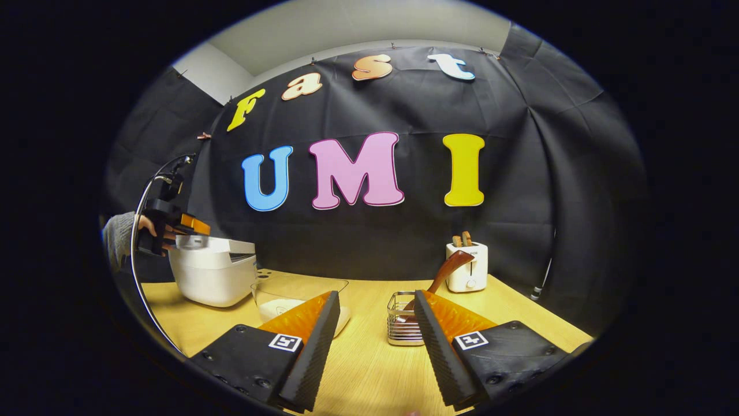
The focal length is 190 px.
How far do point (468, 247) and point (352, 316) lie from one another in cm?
41.6

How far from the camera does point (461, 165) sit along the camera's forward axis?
624mm

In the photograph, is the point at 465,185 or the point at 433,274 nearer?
the point at 465,185

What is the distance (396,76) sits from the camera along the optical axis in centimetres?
64.8

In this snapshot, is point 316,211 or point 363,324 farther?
point 316,211

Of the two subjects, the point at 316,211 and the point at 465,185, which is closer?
the point at 465,185

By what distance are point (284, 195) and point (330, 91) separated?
0.615m

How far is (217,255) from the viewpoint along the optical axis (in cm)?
33.4

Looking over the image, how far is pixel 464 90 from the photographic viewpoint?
1.926 feet

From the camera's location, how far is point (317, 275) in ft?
2.637

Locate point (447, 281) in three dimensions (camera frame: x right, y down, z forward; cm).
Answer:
(27.5, 27.9, 58.3)

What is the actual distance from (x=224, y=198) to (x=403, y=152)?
99.2 centimetres

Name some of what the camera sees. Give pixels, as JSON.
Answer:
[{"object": "light wooden table", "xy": [369, 359]}, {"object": "white toaster", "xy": [466, 266]}]

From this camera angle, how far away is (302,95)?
72.8cm

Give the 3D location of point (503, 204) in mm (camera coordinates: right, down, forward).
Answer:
(522, -41, 592)

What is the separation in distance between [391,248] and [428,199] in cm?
26.1

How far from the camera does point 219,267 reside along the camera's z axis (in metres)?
0.331

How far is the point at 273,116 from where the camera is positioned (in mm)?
748
